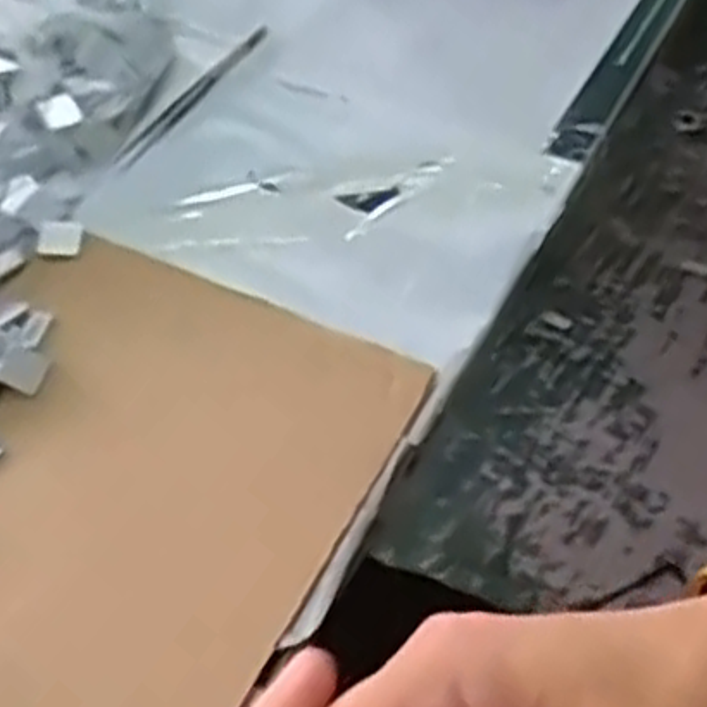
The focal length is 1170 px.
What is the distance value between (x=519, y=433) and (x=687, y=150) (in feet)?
1.610

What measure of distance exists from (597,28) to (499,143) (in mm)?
110

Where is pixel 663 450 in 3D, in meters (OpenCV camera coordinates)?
(0.352, 0.111, 1.321)

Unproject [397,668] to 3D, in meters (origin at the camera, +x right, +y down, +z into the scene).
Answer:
(0.011, 0.078, 0.294)

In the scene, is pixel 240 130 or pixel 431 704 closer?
pixel 431 704

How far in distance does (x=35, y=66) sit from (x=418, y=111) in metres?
0.209

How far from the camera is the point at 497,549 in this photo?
128.1 centimetres

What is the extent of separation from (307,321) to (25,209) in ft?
0.560

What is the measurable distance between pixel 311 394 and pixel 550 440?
0.855 metres

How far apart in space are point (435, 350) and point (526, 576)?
0.770m

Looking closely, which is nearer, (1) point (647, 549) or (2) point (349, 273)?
(2) point (349, 273)

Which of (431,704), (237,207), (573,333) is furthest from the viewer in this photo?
(573,333)

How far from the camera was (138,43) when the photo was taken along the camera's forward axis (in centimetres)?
67.1

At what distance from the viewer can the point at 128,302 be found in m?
0.587

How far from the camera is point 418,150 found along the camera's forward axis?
0.626 meters

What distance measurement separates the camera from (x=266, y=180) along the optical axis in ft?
2.075

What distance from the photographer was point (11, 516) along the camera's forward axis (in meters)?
0.534

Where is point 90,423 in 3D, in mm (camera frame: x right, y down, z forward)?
(-122, 32, 556)

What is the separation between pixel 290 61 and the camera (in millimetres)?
681

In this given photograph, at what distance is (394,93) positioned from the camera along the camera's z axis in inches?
25.66

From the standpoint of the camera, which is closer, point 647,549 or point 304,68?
point 304,68

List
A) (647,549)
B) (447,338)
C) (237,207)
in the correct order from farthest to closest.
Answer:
(647,549) → (237,207) → (447,338)

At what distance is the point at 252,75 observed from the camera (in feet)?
2.233
